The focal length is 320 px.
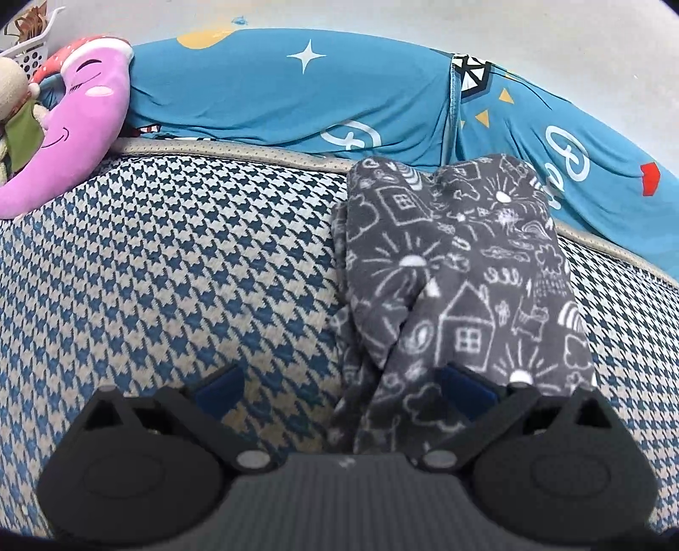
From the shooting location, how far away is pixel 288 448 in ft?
0.535

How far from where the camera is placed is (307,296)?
0.234m

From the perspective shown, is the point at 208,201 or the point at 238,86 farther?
the point at 238,86

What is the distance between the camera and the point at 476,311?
154mm

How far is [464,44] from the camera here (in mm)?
320

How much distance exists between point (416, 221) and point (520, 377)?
11.4 centimetres

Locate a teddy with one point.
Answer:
[13, 106]

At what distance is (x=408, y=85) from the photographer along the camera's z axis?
313mm

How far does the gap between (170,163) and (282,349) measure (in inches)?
11.83

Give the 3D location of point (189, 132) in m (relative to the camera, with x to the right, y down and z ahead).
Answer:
(-0.229, -0.231, 0.377)

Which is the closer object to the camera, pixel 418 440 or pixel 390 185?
pixel 418 440

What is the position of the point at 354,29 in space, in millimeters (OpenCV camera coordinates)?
(12, -376, 337)

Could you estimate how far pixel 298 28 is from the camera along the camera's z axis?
31.7cm

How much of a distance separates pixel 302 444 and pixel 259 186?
0.261m

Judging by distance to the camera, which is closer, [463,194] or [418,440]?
[418,440]

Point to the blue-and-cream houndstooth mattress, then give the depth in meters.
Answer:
[170, 263], 0.239 meters

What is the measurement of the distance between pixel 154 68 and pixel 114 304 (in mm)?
389

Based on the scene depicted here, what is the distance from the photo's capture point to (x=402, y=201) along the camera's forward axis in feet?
0.665

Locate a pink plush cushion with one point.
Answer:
(72, 140)

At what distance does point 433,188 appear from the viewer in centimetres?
23.5
